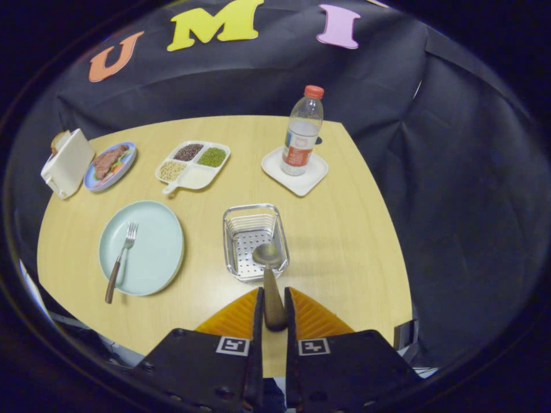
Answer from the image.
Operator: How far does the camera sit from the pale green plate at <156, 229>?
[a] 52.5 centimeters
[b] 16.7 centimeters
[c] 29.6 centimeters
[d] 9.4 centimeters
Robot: [c]
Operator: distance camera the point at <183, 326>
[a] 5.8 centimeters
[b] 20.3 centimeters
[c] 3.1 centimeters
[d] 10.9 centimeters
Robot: [b]
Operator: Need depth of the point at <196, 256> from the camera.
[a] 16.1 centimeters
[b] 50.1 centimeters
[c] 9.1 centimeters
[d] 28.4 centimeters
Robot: [d]
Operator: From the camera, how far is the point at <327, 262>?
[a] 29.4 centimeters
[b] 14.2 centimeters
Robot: [a]
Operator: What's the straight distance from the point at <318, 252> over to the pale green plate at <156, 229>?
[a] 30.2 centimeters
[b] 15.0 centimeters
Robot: [a]
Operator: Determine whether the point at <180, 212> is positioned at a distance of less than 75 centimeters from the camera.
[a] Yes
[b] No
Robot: [a]
